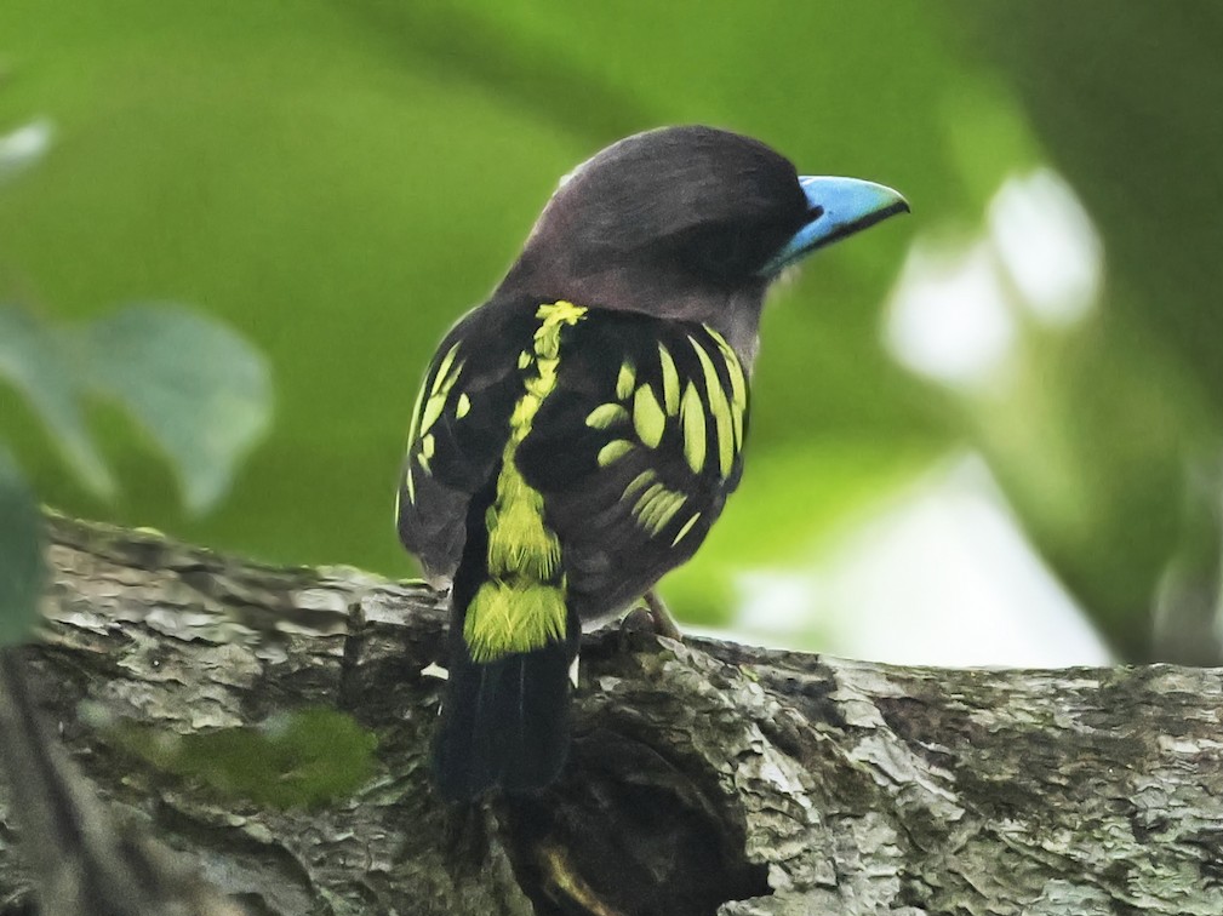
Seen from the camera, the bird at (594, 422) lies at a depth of 58.2 cm.
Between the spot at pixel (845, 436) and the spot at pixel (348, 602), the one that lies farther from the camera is the spot at pixel (845, 436).
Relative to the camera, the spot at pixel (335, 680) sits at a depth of 56.2 cm.
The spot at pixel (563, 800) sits 53.6 cm from the camera.
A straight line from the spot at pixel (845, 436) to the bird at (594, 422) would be 29.7 cm long.
